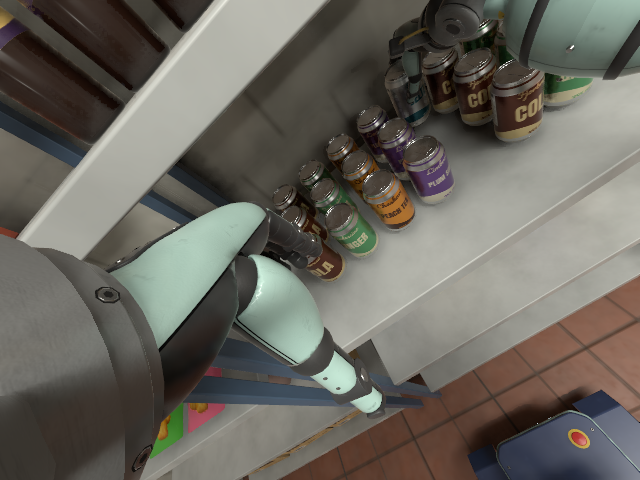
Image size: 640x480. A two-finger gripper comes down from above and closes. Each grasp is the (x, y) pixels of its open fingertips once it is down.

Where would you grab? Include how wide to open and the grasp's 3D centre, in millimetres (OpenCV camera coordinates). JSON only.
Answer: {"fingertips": [[400, 174], [452, 150]], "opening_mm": 86, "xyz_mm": [177, -130, 426]}

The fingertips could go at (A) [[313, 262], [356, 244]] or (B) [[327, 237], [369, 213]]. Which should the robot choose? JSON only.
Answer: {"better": "B", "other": "misses"}

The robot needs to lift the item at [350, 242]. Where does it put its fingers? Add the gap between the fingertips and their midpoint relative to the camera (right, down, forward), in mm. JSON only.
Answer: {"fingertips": [[330, 242], [364, 208]], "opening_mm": 86, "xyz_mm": [49, -26, 461]}

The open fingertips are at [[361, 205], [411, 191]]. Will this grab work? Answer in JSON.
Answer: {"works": true}

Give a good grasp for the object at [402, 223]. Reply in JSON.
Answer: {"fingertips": [[363, 208], [406, 179]]}

